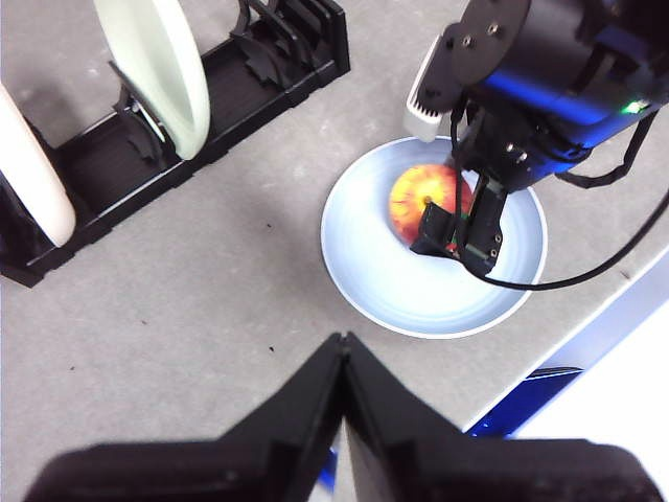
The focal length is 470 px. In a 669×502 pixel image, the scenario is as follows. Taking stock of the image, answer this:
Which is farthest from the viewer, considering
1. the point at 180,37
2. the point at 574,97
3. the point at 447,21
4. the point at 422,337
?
the point at 447,21

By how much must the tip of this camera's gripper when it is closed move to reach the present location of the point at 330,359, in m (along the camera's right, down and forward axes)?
(-0.004, -0.005, -0.013)

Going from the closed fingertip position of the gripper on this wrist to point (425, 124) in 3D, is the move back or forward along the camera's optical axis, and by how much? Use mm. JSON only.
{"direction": "forward", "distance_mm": 208}

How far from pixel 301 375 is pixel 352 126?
43.8 centimetres

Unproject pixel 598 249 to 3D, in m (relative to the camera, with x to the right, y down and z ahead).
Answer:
(0.233, -0.002, 0.434)

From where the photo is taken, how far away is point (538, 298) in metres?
0.422

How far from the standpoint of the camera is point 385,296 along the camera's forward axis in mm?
428

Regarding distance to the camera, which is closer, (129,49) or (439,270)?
(439,270)

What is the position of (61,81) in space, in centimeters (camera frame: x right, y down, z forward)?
(-33.5, -20.4, 56.8)

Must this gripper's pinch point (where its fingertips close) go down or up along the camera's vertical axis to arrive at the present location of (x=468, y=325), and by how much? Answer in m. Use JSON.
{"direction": "down", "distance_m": 0.033}

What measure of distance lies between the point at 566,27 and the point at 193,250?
36.8 cm

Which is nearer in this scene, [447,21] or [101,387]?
[101,387]

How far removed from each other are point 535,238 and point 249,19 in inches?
15.11

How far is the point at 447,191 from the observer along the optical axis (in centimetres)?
40.7

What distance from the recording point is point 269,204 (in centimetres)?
48.0

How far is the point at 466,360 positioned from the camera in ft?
1.337

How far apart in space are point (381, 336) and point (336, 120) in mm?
239

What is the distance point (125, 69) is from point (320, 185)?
0.769 feet

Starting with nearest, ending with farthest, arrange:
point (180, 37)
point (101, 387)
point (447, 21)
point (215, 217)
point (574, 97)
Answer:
point (574, 97), point (180, 37), point (101, 387), point (215, 217), point (447, 21)

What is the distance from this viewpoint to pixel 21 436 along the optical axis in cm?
41.1

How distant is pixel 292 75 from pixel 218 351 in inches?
11.90

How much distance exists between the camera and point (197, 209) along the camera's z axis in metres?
0.484

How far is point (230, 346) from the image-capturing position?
42.8 cm

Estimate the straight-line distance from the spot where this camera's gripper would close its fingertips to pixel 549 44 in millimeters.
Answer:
177

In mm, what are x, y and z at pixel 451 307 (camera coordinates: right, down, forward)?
(96, 50, 419)

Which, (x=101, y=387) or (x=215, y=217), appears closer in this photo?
(x=101, y=387)

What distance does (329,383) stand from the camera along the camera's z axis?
9.9 cm
